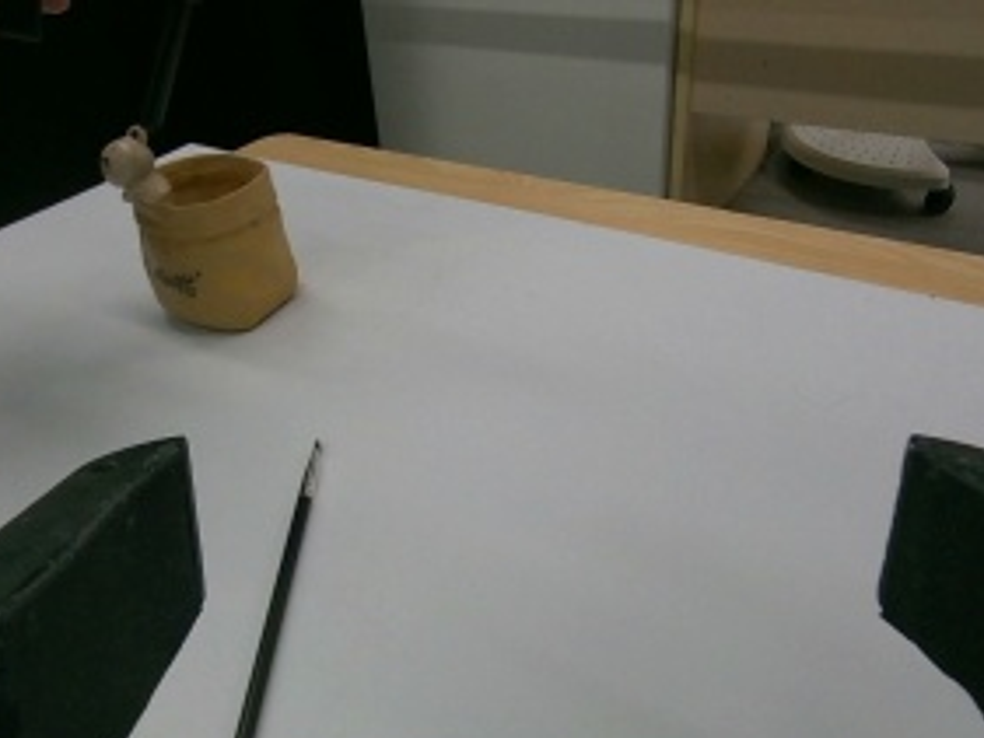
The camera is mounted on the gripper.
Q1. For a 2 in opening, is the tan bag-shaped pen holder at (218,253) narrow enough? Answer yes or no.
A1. No

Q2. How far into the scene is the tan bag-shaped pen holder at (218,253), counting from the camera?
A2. 39.4 cm

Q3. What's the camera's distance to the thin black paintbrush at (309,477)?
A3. 32.2 cm

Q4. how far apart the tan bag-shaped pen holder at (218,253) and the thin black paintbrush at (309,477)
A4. 14.6 cm

